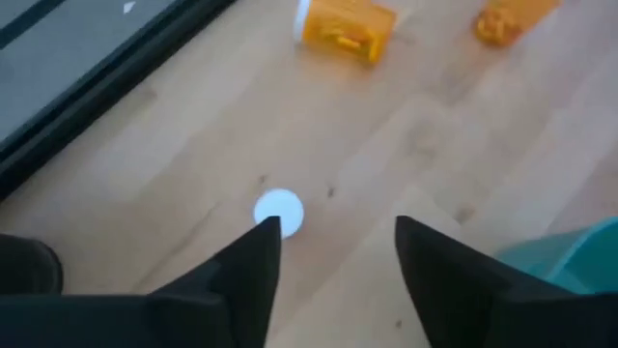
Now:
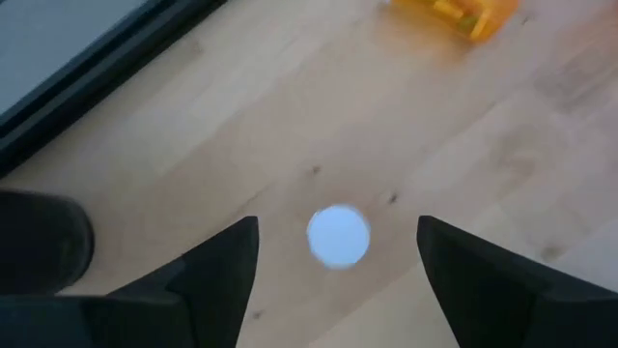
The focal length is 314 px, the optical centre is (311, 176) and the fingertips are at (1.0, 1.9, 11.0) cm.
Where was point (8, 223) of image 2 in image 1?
out of view
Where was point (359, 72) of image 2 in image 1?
[287, 96]
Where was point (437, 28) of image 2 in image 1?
[344, 57]
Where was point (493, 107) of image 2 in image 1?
[396, 111]
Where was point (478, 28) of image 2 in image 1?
[372, 52]
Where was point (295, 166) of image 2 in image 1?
[245, 178]
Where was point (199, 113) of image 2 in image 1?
[156, 145]
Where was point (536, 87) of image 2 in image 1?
[425, 92]
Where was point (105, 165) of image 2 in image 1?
[71, 204]
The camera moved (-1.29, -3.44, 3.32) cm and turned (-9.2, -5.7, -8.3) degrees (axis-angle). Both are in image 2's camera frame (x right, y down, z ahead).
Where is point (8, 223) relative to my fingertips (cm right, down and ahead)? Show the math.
In image 1: out of view, so can't triangulate
Estimated depth ≈ 14.3 cm
Right of the camera ≈ -14.0 cm
Down from the camera ≈ 2.2 cm
Offset = (right, down, depth) - fingertips = (-14.0, 2.2, 14.3) - (1.0, 1.9, 11.0) = (-15.0, 0.3, 3.3) cm
If I closed now, would that point be between the fingertips? no
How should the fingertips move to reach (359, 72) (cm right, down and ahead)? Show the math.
In image 1: (287, 96)
Lens distortion: small
Corrected for the turn = (287, 96) rotated by (9.2, 5.7, 8.3) degrees = (334, 39)
Parallax in y = 39 - 72 = -33 px
Pixels from centre = 39 - 176 = -137 px
Depth = (focal length · move down - pixels from centre · move ahead) / parallax = (314 · (-3.44) - (-137) · 3.32) / (-33) = (-1080.16 - (-454.84)) / (-33) = -625.32 / (-33) = 18.9 cm
Right of the camera = (x - centre x) · depth / focal length = (359 - 311) · 18.9 / 314 = 2.9 cm
Down from the camera = (y - centre y) · depth / focal length = (72 - 176) · 18.9 / 314 = -6.3 cm
Offset = (right, down, depth) - fingertips = (2.9, -6.3, 18.9) - (1.0, 1.9, 11.0) = (1.9, -8.2, 7.9) cm
If I closed now, would that point be between the fingertips? no
